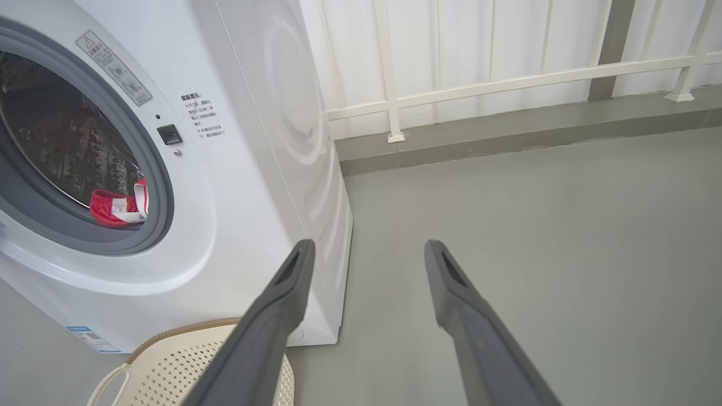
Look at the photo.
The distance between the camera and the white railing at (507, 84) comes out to 1035 mm.
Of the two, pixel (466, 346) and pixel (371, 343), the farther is pixel (371, 343).
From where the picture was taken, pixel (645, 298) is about 493 mm away.
